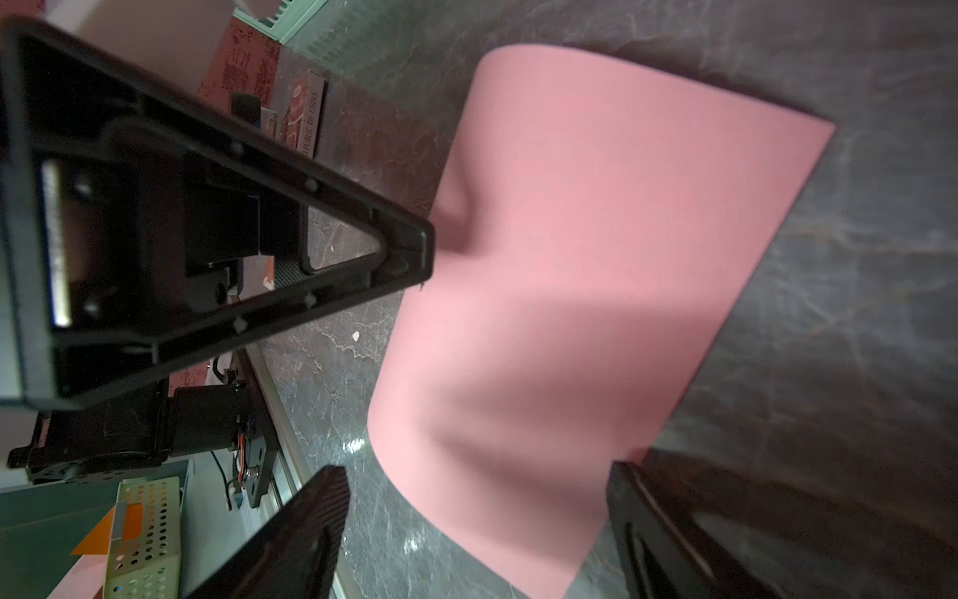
1. How far sideways must you move the gripper to be aligned with the paper seen at 623,179? Tell me briefly.
Estimate: 4.2 centimeters right.
2. Please report the up or down distance, in the wrist camera image, between the gripper's pointing line and the paper seen at 623,179. Tell me briefly.
Should be 7.2 centimeters up.
3. How far is it, along the gripper's heading, from the fingertips to the paper seen at 623,179? Tell me briefly.
The paper seen at 623,179: 3.8 centimeters.
